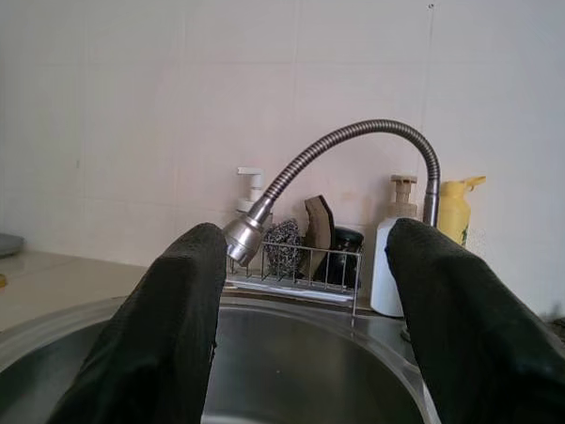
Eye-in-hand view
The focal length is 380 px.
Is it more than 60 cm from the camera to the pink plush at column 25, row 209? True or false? Not in view.
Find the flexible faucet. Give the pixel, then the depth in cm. column 349, row 132, 39 cm
